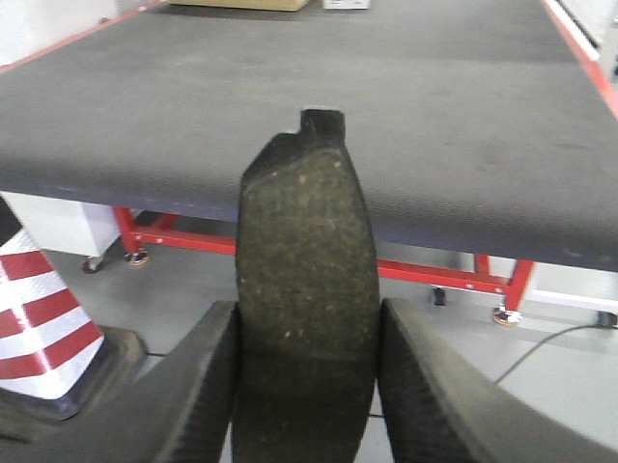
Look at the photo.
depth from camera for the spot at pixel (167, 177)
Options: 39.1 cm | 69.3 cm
69.3 cm
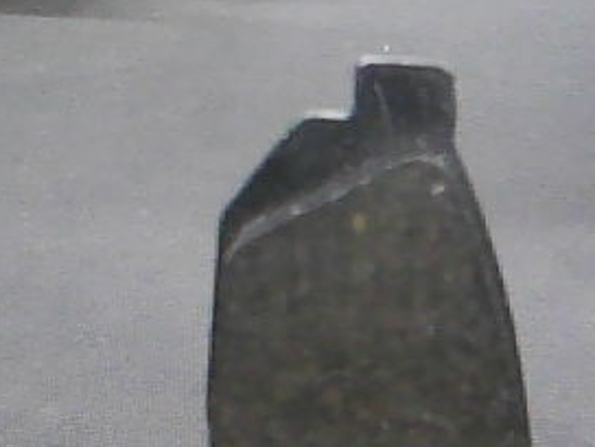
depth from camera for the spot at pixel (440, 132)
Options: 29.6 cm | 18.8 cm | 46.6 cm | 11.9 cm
11.9 cm
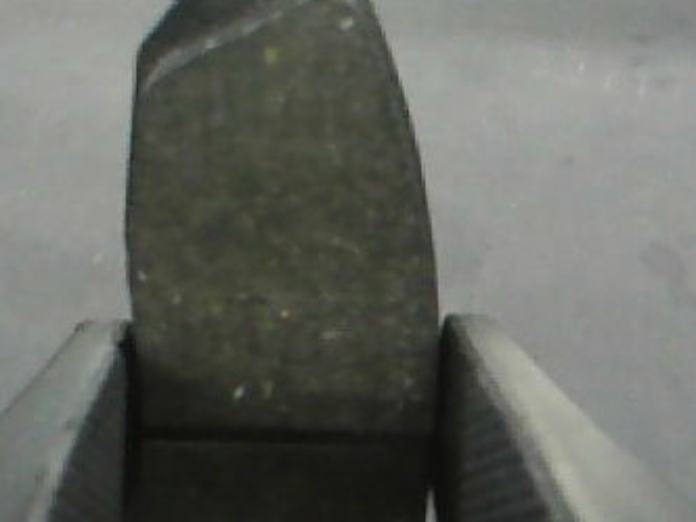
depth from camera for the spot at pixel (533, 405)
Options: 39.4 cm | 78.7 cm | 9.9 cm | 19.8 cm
9.9 cm
